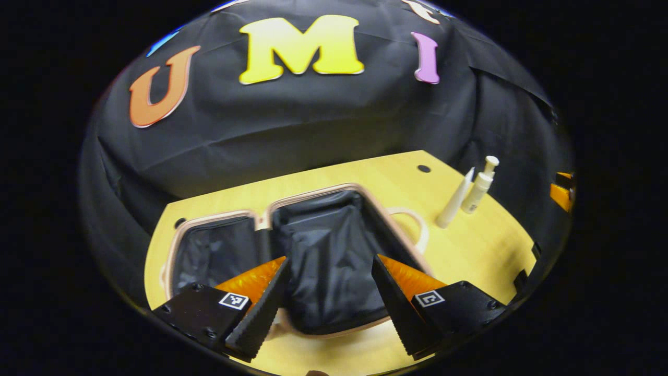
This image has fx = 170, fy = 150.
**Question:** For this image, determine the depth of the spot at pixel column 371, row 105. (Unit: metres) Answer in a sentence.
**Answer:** The range from the camera to the spot at pixel column 371, row 105 is 0.456 m.

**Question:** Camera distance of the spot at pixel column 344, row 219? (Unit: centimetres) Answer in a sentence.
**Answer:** The depth of the spot at pixel column 344, row 219 is 35.4 cm.

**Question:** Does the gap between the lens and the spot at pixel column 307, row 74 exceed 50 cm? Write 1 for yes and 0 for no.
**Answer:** 0

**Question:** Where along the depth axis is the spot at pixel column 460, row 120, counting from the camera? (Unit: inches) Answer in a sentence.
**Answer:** The spot at pixel column 460, row 120 sits 24.5 in from the camera.

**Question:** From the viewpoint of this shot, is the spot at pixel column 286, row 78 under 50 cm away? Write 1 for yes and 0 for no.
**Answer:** 1

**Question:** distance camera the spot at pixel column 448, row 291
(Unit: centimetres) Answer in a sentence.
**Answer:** In this image, the depth of the spot at pixel column 448, row 291 is roughly 5.7 cm.

